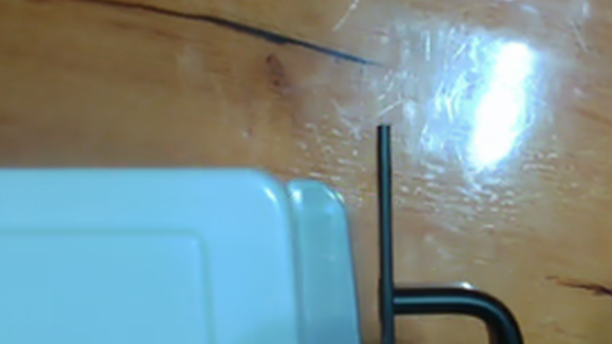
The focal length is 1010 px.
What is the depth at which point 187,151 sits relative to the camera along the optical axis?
1.241 feet

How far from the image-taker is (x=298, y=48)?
377mm

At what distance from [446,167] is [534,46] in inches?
2.16

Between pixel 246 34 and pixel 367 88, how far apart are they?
4.9 cm

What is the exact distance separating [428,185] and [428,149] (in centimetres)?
1.3

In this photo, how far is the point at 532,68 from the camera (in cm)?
37.0

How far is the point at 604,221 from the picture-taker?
0.365m

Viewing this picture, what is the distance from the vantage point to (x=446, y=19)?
374mm

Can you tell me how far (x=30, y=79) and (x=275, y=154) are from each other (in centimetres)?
9.6

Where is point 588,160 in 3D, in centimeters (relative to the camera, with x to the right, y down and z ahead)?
(10.3, -0.4, 36.7)

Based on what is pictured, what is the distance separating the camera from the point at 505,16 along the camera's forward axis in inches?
14.66

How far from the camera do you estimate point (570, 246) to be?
0.365 m

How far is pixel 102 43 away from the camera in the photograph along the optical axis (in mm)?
383

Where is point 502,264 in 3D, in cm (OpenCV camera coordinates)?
(7.2, 3.4, 36.7)

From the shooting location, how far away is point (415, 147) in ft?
1.220

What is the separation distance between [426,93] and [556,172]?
0.056m

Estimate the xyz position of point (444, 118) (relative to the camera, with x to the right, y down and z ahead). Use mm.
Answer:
(51, -20, 372)
